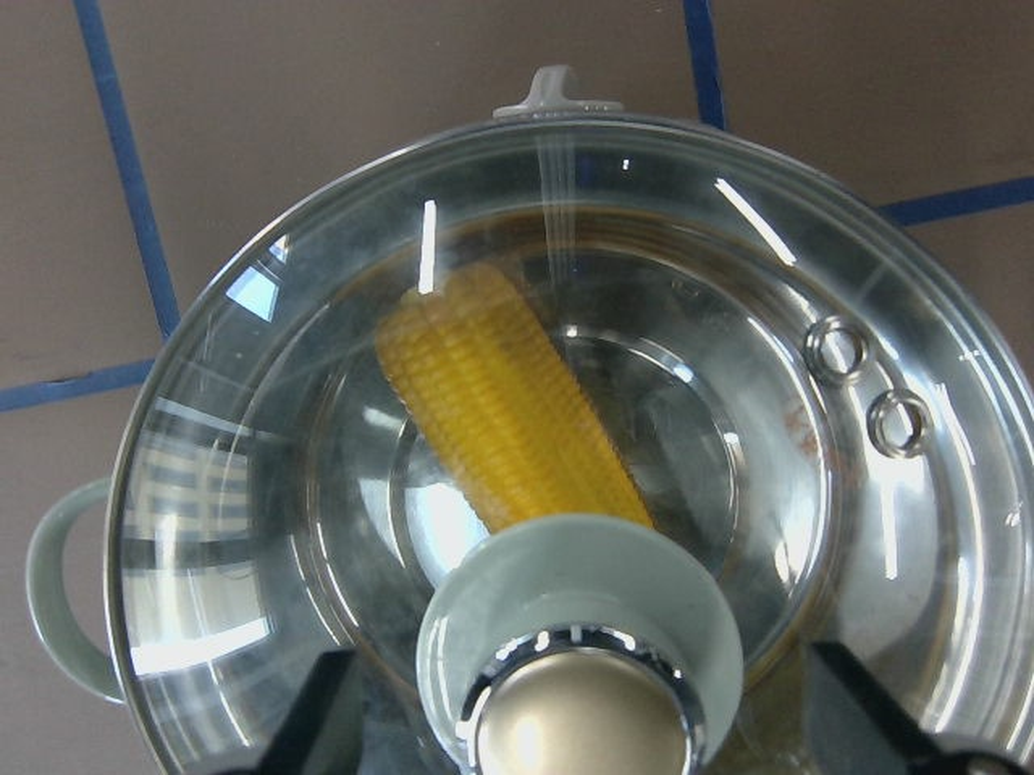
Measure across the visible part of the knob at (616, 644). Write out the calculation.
Actual size ~ 6.9 cm
Opposite edges: (417, 644), (739, 644)
Apparent size = 739 - 417 = 322 px
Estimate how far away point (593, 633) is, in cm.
13.9
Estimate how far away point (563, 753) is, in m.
0.136
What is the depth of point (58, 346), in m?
0.329
